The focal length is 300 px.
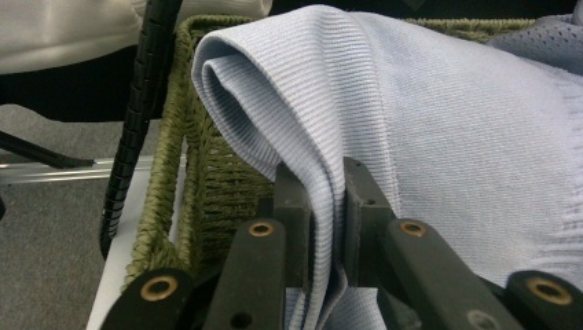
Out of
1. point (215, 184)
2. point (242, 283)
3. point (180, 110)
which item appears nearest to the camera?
point (242, 283)

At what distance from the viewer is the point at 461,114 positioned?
0.118 meters

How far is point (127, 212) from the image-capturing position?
0.240 metres

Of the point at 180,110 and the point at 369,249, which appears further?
the point at 180,110

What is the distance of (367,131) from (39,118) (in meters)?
1.580

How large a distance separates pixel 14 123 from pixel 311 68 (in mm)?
1613

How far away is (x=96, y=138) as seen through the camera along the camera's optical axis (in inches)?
46.71

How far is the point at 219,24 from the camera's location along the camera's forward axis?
215 millimetres

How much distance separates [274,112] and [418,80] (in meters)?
0.065

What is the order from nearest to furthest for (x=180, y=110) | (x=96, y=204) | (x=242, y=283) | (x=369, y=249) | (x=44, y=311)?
(x=242, y=283)
(x=369, y=249)
(x=180, y=110)
(x=44, y=311)
(x=96, y=204)

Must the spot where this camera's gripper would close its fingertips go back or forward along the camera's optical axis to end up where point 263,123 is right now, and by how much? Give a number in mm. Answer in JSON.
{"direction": "back", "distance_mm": 20}

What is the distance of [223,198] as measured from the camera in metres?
0.251

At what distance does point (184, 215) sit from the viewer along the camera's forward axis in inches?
6.68

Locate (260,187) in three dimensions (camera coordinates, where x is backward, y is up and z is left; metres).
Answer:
(-0.259, -0.020, 0.026)

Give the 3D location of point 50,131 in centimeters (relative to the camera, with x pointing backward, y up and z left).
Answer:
(-119.9, 13.4, 97.4)

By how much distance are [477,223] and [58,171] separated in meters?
1.304

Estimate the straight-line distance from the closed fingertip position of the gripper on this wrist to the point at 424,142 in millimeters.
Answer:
45

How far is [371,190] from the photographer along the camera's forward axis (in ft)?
0.267

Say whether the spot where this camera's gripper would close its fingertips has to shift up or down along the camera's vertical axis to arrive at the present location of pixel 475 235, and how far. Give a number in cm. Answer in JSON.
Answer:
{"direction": "down", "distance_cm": 2.2}

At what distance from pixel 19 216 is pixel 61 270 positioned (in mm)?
267

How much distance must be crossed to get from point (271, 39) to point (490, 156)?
9.6 cm

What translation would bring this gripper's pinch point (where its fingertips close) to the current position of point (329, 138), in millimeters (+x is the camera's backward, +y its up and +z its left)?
(24, 14, -2)

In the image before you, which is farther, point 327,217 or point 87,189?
point 87,189

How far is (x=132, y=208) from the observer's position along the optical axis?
0.797ft

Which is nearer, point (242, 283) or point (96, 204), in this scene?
point (242, 283)

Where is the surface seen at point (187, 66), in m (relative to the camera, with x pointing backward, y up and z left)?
(-0.194, 0.063, 0.067)

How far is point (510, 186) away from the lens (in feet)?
0.384
